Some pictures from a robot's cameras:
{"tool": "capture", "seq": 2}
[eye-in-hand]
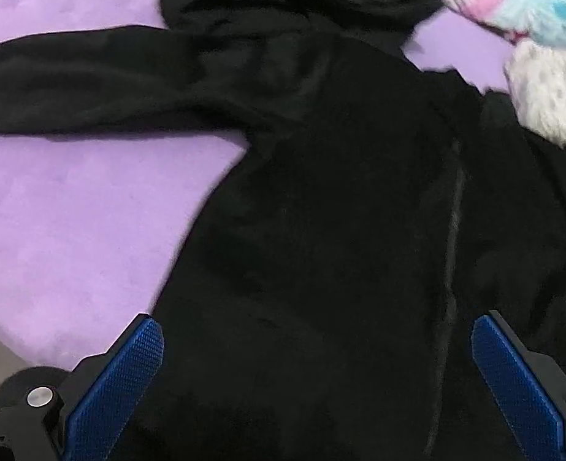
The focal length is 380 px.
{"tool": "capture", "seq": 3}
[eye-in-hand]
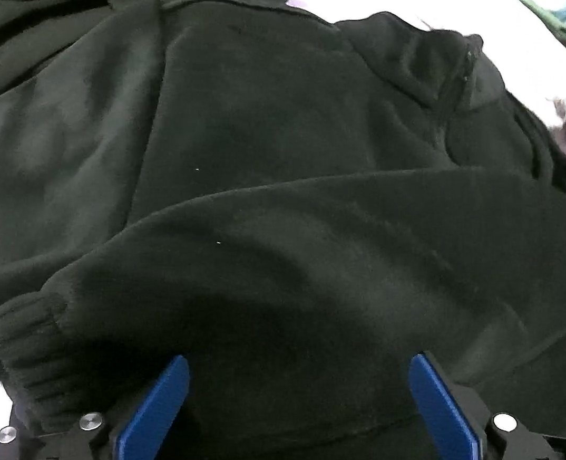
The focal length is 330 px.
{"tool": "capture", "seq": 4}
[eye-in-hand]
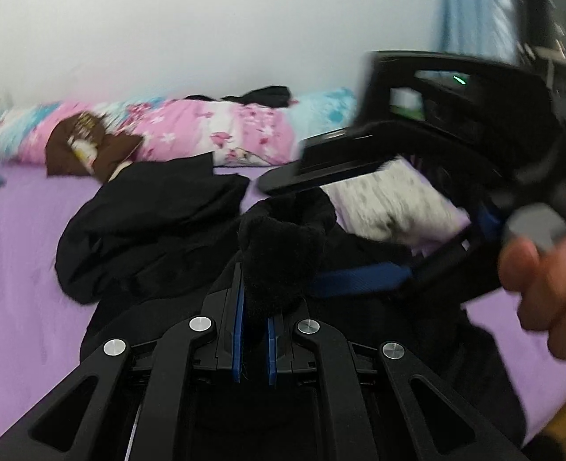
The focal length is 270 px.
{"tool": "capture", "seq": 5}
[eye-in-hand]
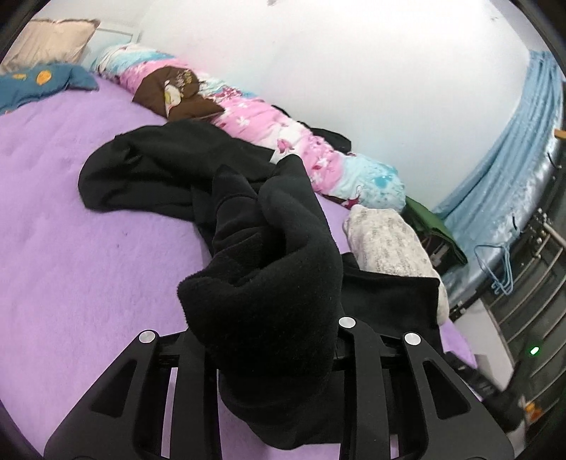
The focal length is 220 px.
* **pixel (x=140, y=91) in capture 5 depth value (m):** 0.645
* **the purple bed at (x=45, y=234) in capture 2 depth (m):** 0.320
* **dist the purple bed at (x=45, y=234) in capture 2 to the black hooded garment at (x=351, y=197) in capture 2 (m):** 0.320
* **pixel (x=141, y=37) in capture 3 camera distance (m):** 0.181
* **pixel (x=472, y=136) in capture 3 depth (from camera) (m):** 0.241
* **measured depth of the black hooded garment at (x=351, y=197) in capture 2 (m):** 0.402
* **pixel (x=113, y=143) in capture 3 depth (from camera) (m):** 0.149
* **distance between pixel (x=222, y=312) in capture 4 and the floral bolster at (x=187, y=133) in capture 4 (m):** 0.949
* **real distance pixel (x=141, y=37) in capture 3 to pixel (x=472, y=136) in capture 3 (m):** 0.269
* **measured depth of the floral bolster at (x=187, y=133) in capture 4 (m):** 0.900
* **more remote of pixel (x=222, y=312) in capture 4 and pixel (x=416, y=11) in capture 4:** pixel (x=416, y=11) in capture 4
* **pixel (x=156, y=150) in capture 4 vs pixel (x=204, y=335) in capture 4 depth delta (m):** 0.789
